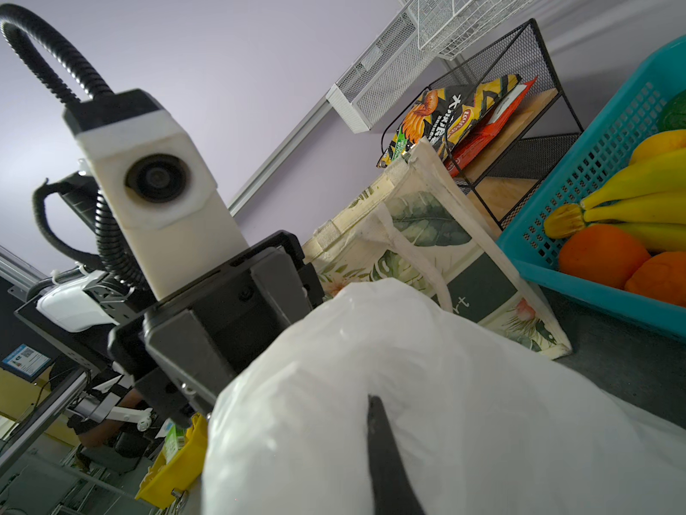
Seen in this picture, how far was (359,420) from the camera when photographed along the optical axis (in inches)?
3.13

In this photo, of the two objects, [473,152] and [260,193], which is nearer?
[473,152]

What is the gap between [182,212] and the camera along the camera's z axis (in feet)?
0.424

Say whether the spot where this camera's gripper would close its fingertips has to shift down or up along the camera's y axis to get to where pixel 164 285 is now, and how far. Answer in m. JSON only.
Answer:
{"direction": "up", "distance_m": 0.035}

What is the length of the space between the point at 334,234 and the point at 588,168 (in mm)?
349

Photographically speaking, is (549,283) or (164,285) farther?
(549,283)

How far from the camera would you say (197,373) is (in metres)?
0.121

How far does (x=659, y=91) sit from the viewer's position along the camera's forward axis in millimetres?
332

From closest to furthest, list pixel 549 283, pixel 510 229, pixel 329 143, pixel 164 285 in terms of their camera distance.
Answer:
1. pixel 164 285
2. pixel 549 283
3. pixel 510 229
4. pixel 329 143

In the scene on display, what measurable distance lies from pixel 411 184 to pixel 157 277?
209 mm

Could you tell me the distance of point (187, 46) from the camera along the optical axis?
629mm

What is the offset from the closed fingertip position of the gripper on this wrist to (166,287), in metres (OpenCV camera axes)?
(-0.088, -0.034, 0.046)

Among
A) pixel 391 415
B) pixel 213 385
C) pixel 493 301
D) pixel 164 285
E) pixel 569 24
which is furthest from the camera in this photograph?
pixel 569 24

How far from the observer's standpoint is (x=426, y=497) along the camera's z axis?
7.3 centimetres

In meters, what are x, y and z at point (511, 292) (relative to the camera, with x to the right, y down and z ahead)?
(0.178, 0.033, 0.293)

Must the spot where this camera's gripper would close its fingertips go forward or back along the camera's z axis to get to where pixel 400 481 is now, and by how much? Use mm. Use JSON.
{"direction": "back", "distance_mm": 34}

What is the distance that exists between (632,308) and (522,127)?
248 millimetres

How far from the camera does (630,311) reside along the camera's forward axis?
19.1 cm

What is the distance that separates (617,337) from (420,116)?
1.369 feet

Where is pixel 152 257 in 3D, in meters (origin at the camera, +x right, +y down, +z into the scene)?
(-0.083, 0.000, 0.132)

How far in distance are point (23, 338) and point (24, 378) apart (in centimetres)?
8.9

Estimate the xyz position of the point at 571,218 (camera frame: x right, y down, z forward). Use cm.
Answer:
(26.5, -4.3, 31.6)

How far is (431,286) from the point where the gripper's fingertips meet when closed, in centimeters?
21.6

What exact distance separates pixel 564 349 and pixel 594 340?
0.030 meters

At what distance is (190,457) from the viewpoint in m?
0.788

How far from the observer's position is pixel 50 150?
2.138 ft
